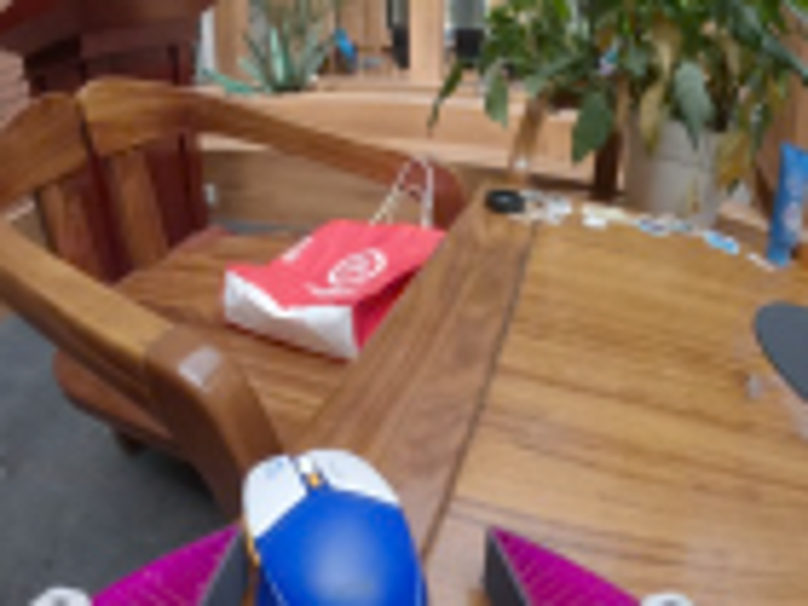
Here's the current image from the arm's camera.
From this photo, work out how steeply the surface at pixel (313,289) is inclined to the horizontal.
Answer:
11°
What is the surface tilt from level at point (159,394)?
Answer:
89°
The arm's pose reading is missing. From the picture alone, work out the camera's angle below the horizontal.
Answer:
30°
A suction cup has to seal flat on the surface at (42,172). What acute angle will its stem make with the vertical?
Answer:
83°
